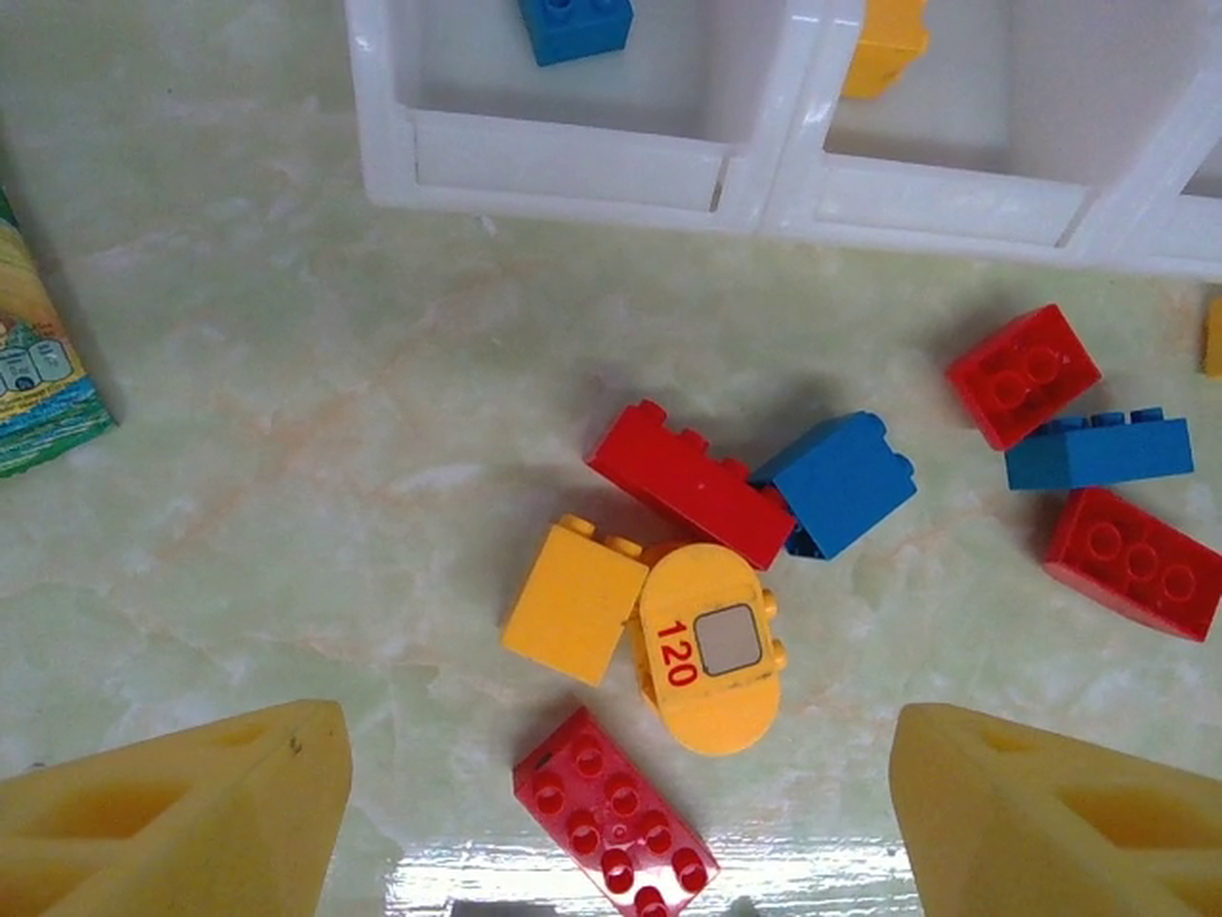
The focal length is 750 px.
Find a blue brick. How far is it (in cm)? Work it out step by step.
Location: (569, 29)
Endpoints: (529, 33), (627, 33)
Apparent size = 627 - 529 = 98 px
Real size ≈ 3.3 cm
Depth = focal length * real size / apparent size = 750 * 3.3 / 98 = 25.3 cm
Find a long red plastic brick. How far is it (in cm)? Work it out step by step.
Location: (579, 784)
Endpoints: (574, 858), (653, 789)
Apparent size = sqrt((653 - 574)^2 + (858 - 789)^2) = 105 px
Real size ≈ 3.1 cm
Depth = focal length * real size / apparent size = 750 * 3.1 / 105 = 22.1 cm
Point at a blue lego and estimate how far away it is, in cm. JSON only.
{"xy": [1100, 449], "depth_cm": 25.1}
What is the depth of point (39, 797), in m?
0.066
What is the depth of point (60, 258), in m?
0.233
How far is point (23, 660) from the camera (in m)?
0.224
